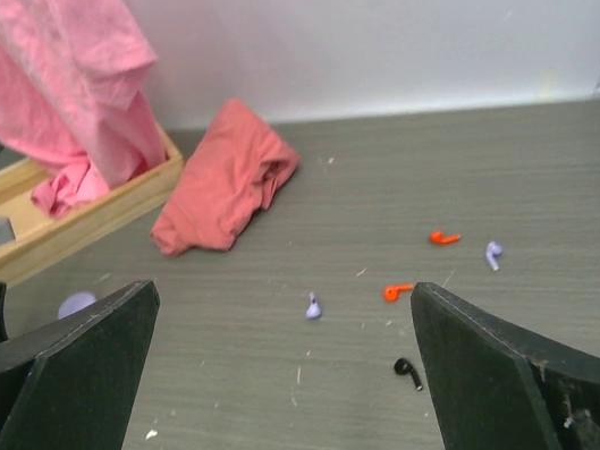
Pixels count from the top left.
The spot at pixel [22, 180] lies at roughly 0.74 m from the camera.
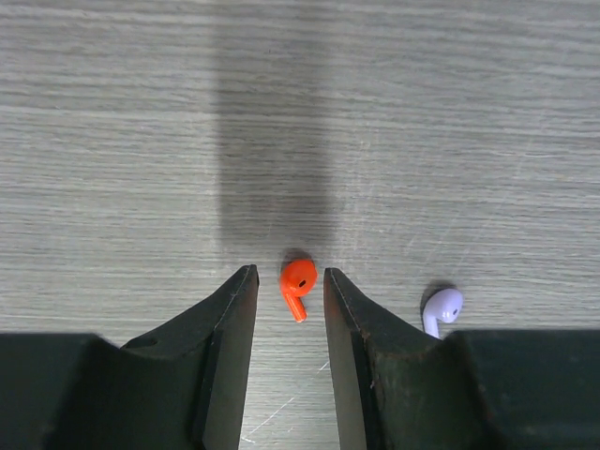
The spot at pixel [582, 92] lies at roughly 0.14 m from the camera.
